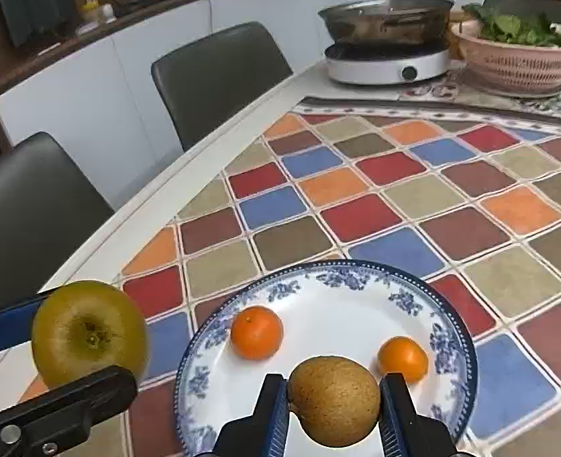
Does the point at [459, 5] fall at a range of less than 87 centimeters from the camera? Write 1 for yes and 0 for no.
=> 0
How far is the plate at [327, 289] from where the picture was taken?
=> Estimated at 33.9 centimeters.
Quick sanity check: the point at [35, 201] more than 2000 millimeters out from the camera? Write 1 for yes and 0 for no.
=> 0
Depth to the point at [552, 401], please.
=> I'd estimate 21.3 centimeters.
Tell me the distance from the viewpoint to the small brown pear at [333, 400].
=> 10.0 centimeters or so.
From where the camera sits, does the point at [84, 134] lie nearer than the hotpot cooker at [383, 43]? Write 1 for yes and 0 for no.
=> 0
